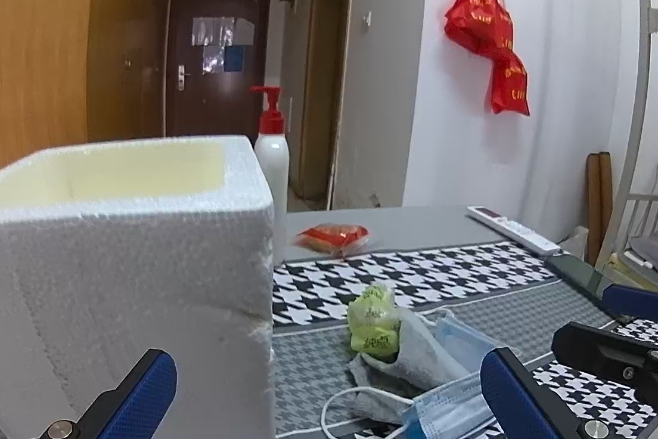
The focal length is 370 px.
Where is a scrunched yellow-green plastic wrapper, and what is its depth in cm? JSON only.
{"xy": [372, 314], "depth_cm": 27.9}
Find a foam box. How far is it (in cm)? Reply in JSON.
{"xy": [74, 260], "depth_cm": 11.1}
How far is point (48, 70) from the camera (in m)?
0.953
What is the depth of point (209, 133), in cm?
361.9
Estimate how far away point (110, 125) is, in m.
1.435
